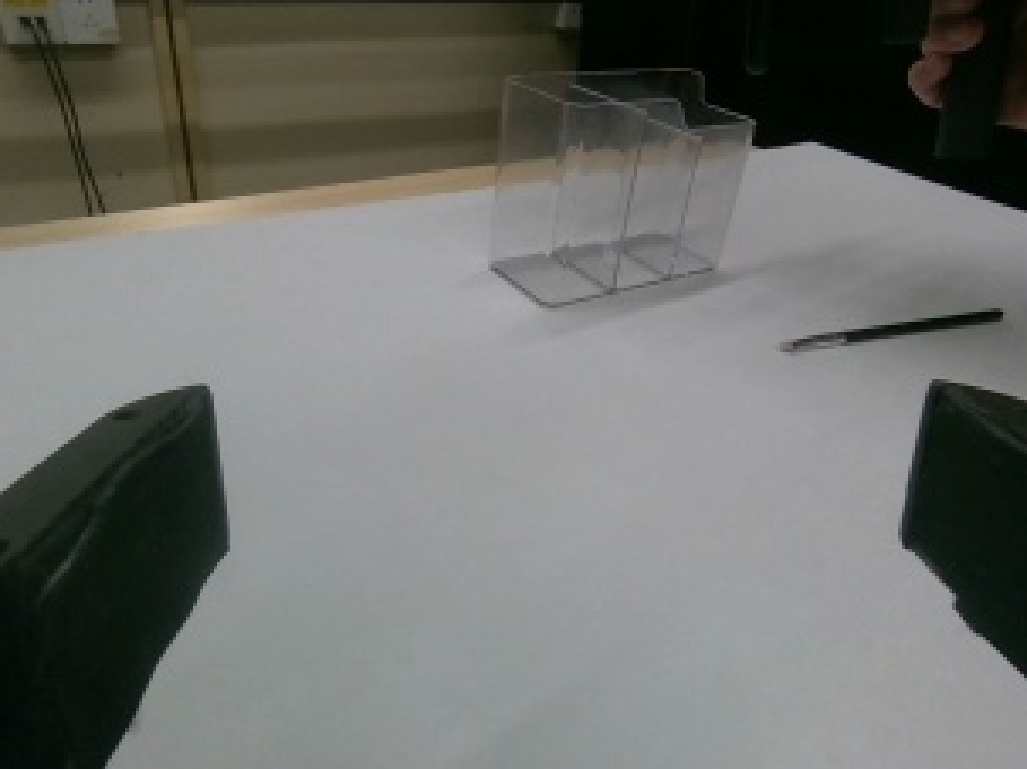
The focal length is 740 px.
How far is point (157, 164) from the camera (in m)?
1.40
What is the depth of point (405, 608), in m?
0.21
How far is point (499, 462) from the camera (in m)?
0.27
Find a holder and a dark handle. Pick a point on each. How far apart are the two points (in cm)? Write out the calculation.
Holder: at (621, 154), depth ≈ 34.2 cm
Dark handle: at (981, 69), depth ≈ 33.4 cm
Difference in the image plane ≈ 16.8 cm
Depth difference = 34.2 - 33.4 = 0.8 cm
Distance = √(difference in the image plane² + depth difference²) = √(16.8² + 0.8²) = 16.8 cm
